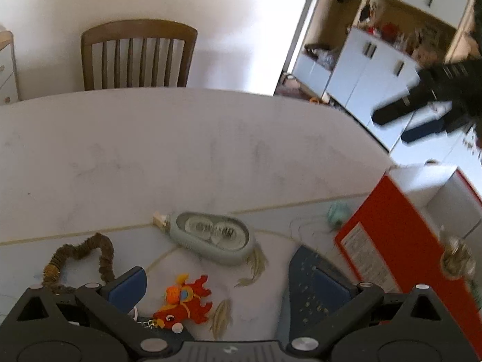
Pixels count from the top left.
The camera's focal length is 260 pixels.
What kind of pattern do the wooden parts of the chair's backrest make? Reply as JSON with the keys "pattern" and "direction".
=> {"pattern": "slats", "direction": "vertical"}
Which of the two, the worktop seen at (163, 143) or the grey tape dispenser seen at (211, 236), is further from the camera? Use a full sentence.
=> When the worktop seen at (163, 143) and the grey tape dispenser seen at (211, 236) are compared by camera distance, the farther is the worktop.
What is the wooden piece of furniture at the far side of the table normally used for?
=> It is used for sitting on.
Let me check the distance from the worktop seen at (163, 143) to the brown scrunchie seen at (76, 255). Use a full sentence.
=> The Euclidean distance from the worktop seen at (163, 143) to the brown scrunchie seen at (76, 255) measures 0.192 meters.
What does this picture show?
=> A robot gripper's view of a pale table holding a few small items and an open box, with a chair and white cabinets in the background.
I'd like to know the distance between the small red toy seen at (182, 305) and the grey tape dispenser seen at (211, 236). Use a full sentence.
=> The direct distance between the small red toy seen at (182, 305) and the grey tape dispenser seen at (211, 236) works out to 0.073 meters.
